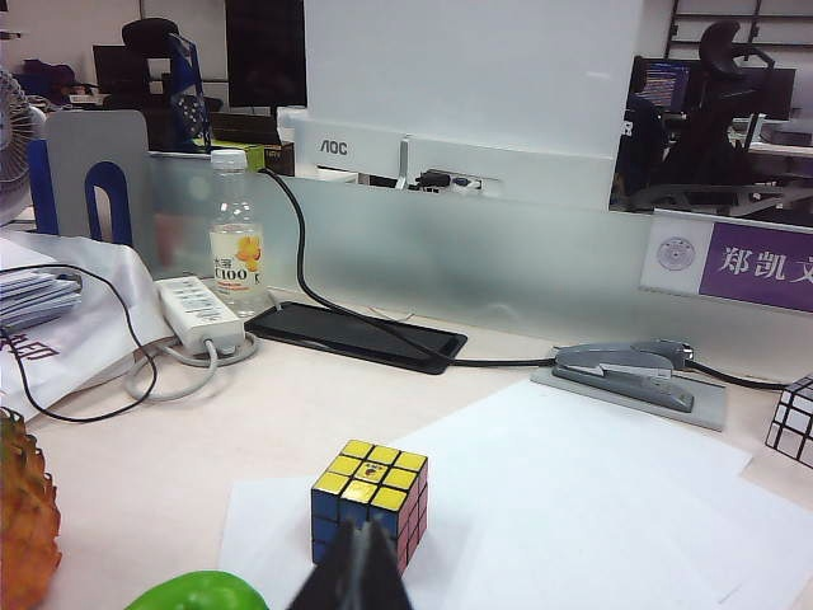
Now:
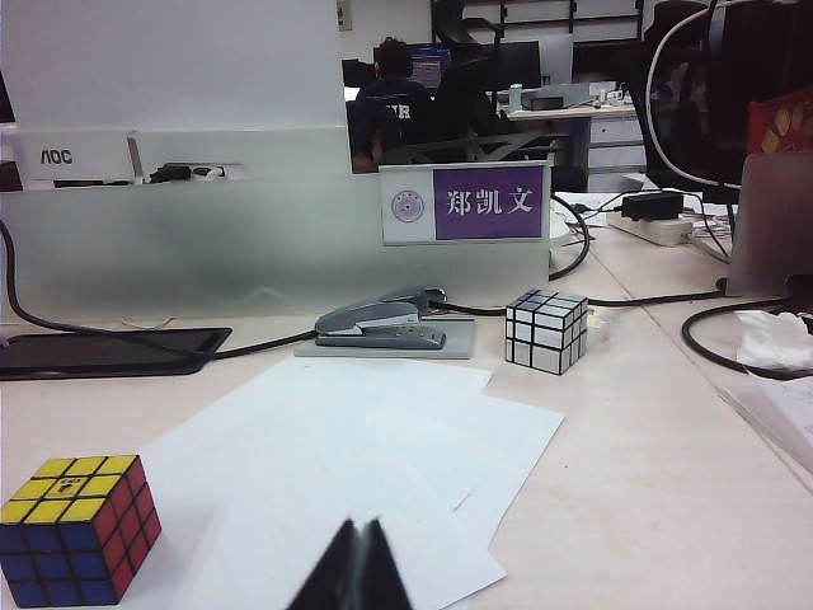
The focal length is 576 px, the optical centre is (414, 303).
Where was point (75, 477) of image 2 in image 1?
[377, 463]
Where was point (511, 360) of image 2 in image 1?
[773, 446]
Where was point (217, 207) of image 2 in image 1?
[479, 222]
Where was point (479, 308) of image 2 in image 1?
[728, 373]
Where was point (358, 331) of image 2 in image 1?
[600, 372]
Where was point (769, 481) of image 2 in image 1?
out of view
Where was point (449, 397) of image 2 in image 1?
[702, 470]
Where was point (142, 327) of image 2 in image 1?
[388, 317]
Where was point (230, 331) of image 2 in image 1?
[466, 339]
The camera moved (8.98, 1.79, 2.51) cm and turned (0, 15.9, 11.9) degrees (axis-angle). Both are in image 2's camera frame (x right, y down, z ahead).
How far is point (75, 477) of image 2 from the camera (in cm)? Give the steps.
In image 1: (377, 463)
Lens distortion: small
Without the rotation = (377, 463) rotated by (0, -15.9, -11.9) degrees = (247, 493)
Parallax in x = 247 - 75 = 172 px
Pixels from centre = 247 - 414 = -167 px
Depth = (focal length × move right - pixels from centre × move ahead) / parallax = (576 × 8.98 - (-167) × 2.51) / 172 = (5172.48 - (-419.17)) / 172 = 5591.65 / 172 = 32.5 cm
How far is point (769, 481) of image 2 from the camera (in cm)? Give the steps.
In image 1: out of view, so can't triangulate
Estimated depth ≈ 37.8 cm
